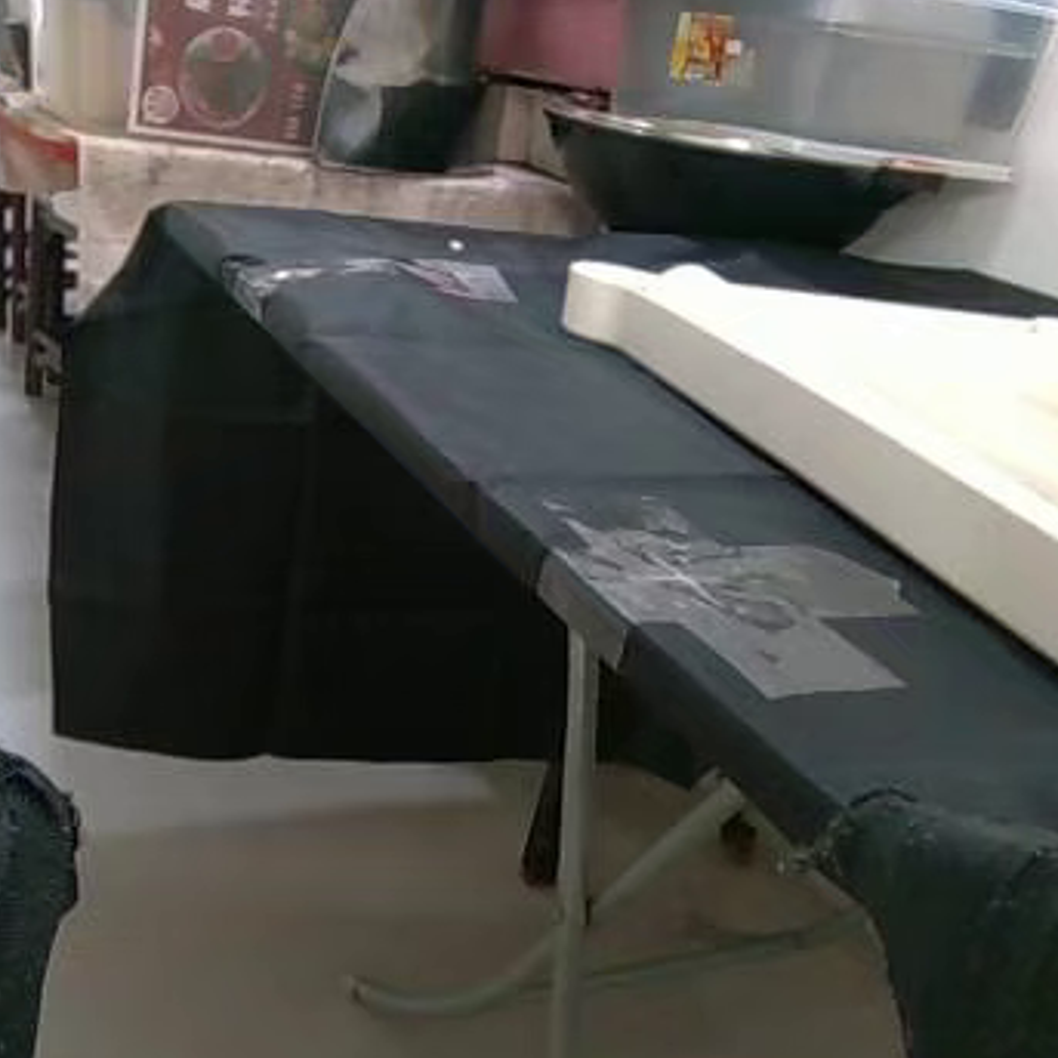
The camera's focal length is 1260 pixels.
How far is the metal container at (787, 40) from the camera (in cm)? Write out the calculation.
Actual size ≈ 38.1 cm
Opposite edges: (628, 17), (1030, 76)
Apparent size = √((1030 − 628)² + (76 − 17)²) = 406 px
Depth = focal length × actual size / apparent size = 1260 × 38.1 / 406 = 118.2 cm
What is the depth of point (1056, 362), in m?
0.733
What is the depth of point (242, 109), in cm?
127.4
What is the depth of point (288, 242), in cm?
86.0
